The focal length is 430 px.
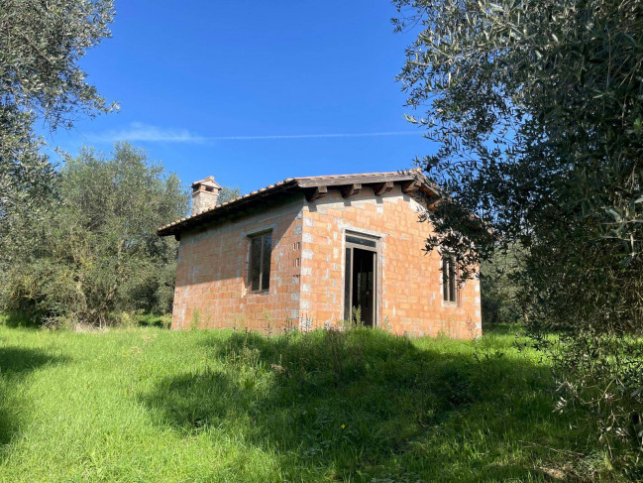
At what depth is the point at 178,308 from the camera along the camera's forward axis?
14.7 metres

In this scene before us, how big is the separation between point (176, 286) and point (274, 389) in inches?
393

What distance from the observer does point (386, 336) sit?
9.08 m

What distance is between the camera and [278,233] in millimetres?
10868

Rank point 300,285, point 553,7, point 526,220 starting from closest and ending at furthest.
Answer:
point 553,7 → point 526,220 → point 300,285

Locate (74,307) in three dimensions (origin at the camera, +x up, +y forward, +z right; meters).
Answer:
(-2.29, 14.97, -8.51)

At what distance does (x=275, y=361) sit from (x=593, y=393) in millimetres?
4643

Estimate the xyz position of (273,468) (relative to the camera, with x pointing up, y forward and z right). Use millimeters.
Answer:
(-2112, 4039, -443)

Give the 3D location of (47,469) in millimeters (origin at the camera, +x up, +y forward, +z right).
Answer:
(-2028, 3864, -2443)

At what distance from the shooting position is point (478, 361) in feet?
21.9

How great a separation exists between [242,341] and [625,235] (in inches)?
286

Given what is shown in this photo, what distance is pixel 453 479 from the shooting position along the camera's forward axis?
3.70m

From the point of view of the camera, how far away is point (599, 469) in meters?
3.45

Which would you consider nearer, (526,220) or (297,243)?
(526,220)

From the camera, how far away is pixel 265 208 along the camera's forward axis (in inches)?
455

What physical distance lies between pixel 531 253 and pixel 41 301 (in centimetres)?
1719

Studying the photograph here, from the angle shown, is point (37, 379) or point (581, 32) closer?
point (581, 32)

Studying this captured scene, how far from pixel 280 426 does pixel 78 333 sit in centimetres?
999

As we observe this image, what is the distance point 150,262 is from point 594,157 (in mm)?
17607

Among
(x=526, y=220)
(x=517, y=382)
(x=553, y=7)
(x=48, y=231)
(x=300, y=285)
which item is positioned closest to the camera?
(x=553, y=7)

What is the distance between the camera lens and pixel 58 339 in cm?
1062

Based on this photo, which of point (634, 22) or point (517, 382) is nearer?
point (634, 22)

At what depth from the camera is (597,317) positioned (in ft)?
10.7
